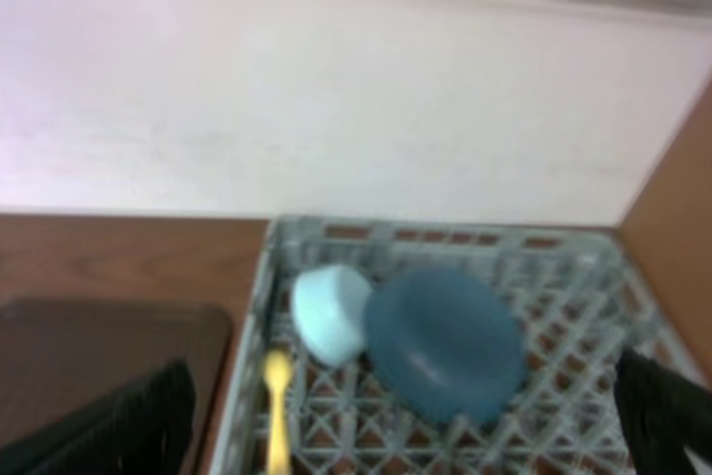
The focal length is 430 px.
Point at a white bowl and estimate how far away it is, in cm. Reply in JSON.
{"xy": [334, 289], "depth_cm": 46.7}
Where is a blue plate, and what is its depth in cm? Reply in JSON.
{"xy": [442, 329], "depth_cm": 45.6}
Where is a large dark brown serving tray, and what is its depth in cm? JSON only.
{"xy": [63, 348], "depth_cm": 50.0}
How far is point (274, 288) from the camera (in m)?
0.56
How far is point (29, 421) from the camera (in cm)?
43.9
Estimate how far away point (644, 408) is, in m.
0.08
